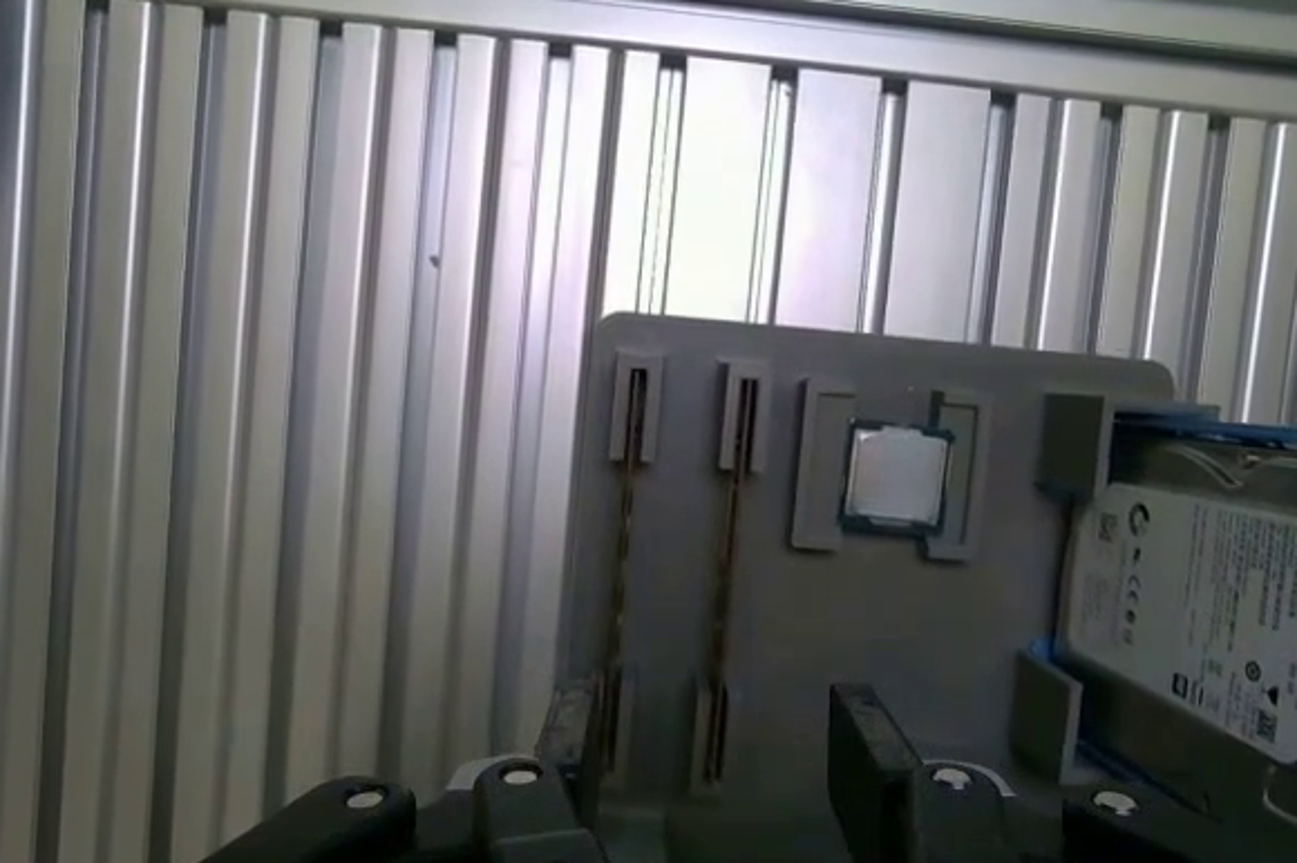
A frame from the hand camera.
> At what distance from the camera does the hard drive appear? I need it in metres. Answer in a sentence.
Seen from the camera, the hard drive lies at a depth of 0.234 metres.
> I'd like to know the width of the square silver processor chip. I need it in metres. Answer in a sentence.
The width across the square silver processor chip works out to 0.033 metres.
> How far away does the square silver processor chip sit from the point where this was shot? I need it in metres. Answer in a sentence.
By my estimate, the square silver processor chip is 0.298 metres from the camera.
